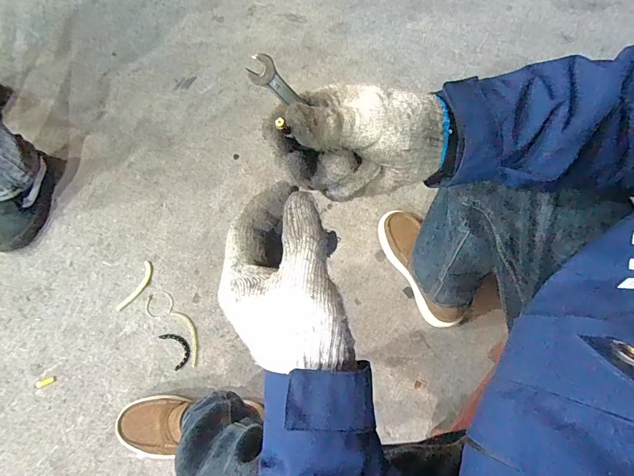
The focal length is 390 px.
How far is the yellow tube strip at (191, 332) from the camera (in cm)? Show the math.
Edge pixels: (172, 310), (196, 366)
True size ≈ 13.0 cm
Size in pixels = √((196 - 172)² + (366 - 310)²) = 61 px
Depth = focal length · true size / size in pixels = 390 · 13.0 / 61 = 83.1 cm
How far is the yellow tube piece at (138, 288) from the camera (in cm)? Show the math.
Edge pixels: (150, 261), (118, 311)
True size ≈ 13.2 cm
Size in pixels = √((150 - 118)² + (311 - 261)²) = 59 px
Depth = focal length · true size / size in pixels = 390 · 13.2 / 59 = 87.3 cm
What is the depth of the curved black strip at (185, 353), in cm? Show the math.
Edge pixels: (165, 334), (182, 368)
True size ≈ 8.1 cm
Size in pixels = √((182 - 165)² + (368 - 334)²) = 38 px
Depth = focal length · true size / size in pixels = 390 · 8.1 / 38 = 83.1 cm
